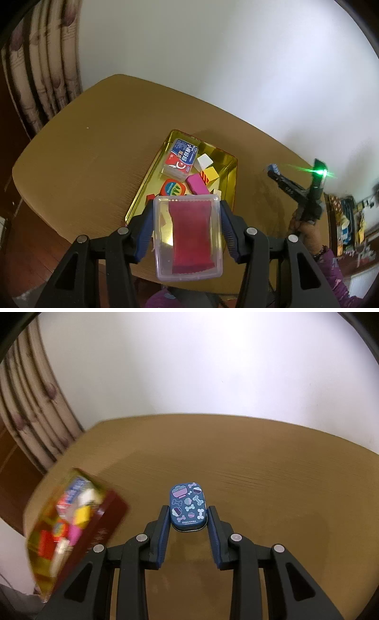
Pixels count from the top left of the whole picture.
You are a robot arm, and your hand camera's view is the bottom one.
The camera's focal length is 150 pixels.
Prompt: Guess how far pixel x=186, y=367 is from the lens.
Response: 11.5in

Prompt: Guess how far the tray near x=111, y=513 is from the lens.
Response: 7.0in

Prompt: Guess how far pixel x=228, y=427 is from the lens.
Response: 12.7in

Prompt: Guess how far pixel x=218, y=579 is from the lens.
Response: 5.3in

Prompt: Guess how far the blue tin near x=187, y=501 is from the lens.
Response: 4.2in

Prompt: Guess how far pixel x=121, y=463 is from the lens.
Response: 12.5in

